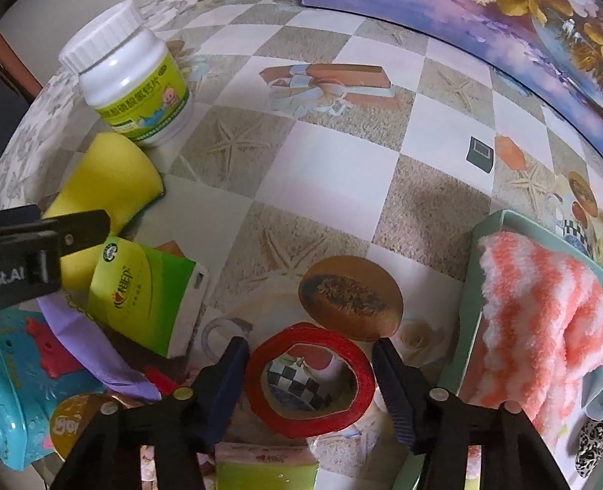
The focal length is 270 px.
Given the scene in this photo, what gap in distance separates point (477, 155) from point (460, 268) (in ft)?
0.271

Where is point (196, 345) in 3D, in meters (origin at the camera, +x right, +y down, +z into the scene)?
(-0.056, 0.051, 0.124)

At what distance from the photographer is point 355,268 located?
5.12 inches

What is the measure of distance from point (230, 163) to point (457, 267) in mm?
142

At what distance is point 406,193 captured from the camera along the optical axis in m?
0.139

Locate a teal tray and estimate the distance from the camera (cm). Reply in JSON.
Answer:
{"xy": [489, 227], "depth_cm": 10.6}

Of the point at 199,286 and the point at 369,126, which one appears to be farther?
the point at 369,126

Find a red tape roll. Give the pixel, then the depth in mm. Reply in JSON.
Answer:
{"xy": [325, 339], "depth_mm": 108}

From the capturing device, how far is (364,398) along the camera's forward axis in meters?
0.099

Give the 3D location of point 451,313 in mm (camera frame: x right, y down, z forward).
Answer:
(79, 35, 121)

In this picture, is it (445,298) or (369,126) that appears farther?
(369,126)

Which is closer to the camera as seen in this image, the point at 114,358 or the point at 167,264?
the point at 114,358

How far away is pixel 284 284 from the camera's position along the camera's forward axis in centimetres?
13.0

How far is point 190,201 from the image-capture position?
0.146 meters

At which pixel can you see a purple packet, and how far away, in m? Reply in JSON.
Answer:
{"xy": [87, 344], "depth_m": 0.082}

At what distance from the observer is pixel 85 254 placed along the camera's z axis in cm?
11.6

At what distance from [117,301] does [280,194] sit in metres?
0.103

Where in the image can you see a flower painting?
[476, 19]

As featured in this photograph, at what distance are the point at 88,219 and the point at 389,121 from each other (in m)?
0.181

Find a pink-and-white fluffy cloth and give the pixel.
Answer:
(541,322)

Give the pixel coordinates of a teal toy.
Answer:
[5,391]

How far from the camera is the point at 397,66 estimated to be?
16.8 centimetres

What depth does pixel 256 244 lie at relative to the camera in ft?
0.447
